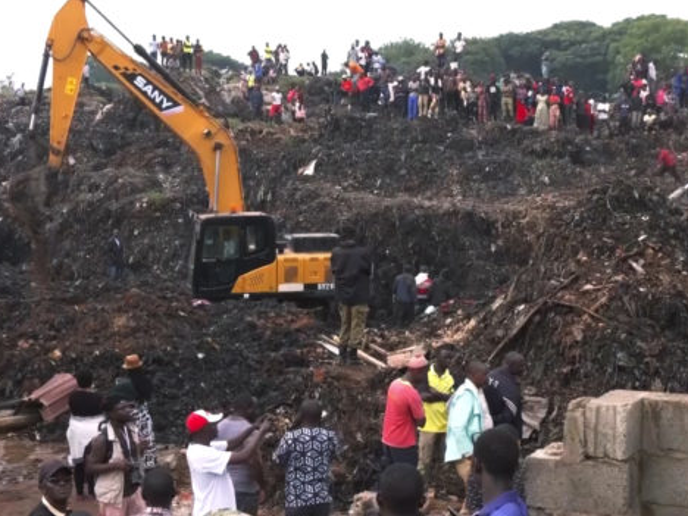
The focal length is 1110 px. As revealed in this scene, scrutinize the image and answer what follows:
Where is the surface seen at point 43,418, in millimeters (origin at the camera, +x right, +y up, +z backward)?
(-3786, -2019, -14020)

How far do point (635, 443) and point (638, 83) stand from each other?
27.8 meters

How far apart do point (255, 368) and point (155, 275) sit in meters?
11.1

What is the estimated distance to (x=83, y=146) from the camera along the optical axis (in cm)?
3378

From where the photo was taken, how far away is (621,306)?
1265 cm

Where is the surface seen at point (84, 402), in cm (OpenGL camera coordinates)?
(-193, -107, -829)

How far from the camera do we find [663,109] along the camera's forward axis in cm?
3111

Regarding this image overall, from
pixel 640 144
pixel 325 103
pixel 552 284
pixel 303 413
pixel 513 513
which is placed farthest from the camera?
pixel 325 103

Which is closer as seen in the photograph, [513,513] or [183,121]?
[513,513]

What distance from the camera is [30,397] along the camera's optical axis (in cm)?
1432

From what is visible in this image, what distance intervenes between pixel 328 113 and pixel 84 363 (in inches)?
761

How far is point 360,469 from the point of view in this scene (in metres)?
11.3

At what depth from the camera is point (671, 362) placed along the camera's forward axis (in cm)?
1171

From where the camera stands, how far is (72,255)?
92.8ft

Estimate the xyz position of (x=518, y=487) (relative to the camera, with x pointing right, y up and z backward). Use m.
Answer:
(1.35, -1.77, -8.51)

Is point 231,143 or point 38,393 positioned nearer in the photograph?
point 38,393

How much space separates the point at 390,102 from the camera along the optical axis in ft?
110

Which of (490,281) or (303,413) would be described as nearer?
(303,413)

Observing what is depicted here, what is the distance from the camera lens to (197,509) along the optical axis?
721 centimetres

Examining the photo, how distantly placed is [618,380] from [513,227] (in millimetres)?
12965

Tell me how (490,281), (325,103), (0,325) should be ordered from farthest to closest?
(325,103) > (490,281) > (0,325)

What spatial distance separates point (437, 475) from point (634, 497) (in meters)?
4.82

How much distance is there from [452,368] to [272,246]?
7.08 metres
